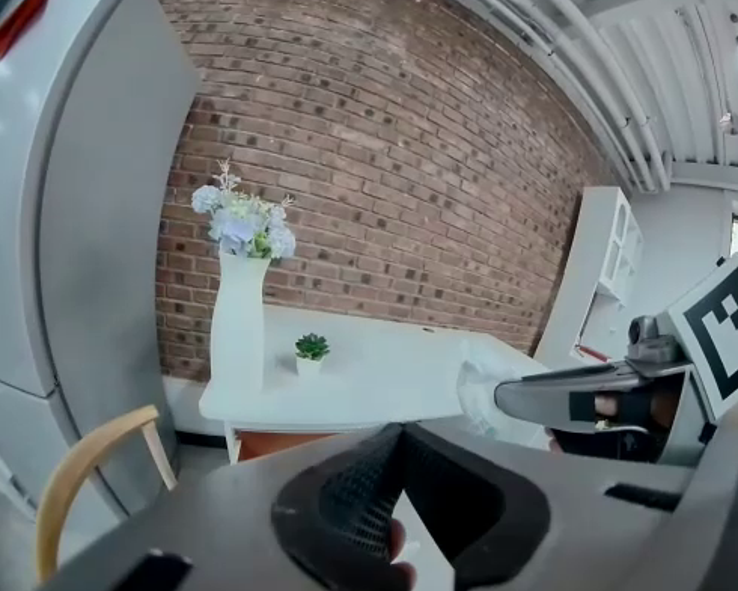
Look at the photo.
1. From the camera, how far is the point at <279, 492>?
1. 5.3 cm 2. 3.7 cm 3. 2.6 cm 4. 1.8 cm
1
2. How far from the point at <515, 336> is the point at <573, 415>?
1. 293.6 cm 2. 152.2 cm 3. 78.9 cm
2
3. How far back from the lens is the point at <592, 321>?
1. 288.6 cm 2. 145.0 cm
2
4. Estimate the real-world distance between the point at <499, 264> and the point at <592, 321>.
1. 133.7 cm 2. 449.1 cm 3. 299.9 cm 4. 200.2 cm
1
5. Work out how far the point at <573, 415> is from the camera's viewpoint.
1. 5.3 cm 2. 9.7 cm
2
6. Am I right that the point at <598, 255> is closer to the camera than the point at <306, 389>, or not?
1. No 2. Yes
1
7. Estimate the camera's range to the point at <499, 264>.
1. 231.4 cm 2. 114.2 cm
2
